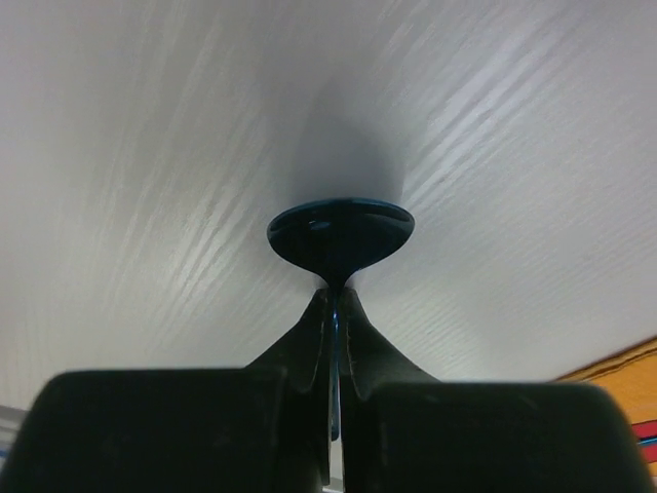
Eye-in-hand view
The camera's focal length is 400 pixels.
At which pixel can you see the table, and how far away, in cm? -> column 154, row 153, 11.0 centimetres
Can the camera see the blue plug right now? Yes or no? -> no
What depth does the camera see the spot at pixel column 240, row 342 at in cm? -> about 18.0 centimetres
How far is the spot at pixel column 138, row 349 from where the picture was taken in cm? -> about 18.8 centimetres
